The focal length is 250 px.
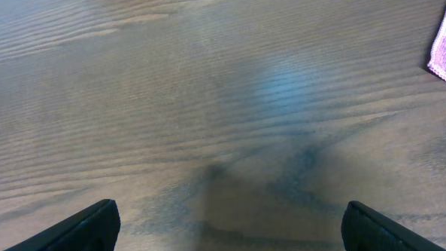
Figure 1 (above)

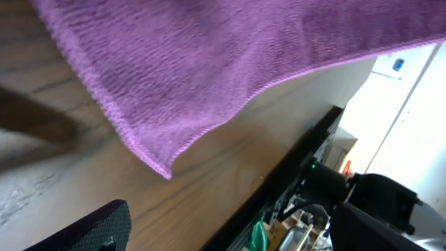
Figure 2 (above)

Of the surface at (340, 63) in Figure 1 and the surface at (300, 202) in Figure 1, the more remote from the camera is the surface at (340, 63) in Figure 1.
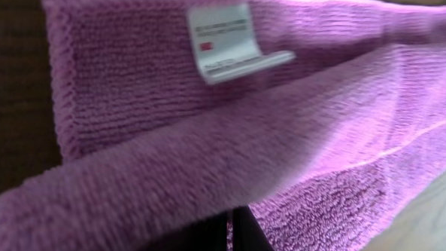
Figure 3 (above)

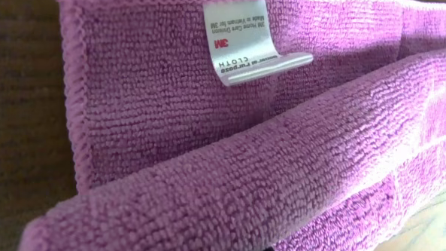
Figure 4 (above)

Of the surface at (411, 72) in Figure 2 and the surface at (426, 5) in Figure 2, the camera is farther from the surface at (411, 72) in Figure 2.
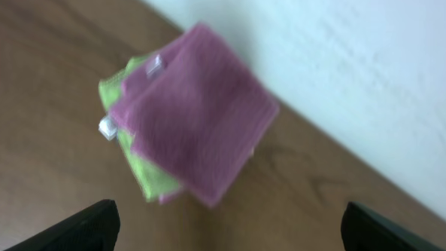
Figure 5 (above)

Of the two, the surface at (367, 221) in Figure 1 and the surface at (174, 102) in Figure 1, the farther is the surface at (174, 102) in Figure 1.
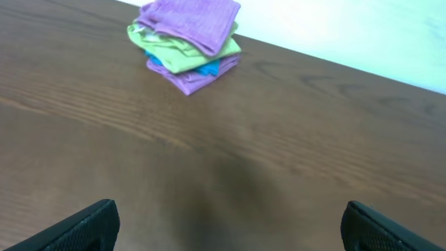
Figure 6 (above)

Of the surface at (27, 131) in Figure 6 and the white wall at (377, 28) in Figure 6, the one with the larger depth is the white wall at (377, 28) in Figure 6.
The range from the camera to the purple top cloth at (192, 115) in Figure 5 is 0.252 meters.
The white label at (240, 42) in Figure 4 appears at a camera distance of 0.091 meters.
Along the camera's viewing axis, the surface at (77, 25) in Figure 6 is 0.494 meters out.
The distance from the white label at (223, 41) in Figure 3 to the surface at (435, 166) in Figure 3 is 0.215 meters.
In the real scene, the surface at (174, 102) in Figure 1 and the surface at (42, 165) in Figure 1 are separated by 0.132 meters, point to point.
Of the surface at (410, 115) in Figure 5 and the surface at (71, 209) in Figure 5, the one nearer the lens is the surface at (71, 209) in Figure 5.
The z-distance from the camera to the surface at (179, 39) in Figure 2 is 0.113 meters.
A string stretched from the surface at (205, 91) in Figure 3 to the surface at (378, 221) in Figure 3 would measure 0.155 meters.
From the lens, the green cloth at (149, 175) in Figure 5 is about 0.270 meters away.
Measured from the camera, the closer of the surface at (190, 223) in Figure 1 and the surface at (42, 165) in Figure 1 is the surface at (190, 223) in Figure 1.
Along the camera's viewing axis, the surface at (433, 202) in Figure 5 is 0.574 meters out.
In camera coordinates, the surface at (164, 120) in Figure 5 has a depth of 0.243 meters.
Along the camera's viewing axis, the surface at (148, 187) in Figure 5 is 0.271 meters out.
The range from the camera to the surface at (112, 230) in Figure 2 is 0.084 meters.
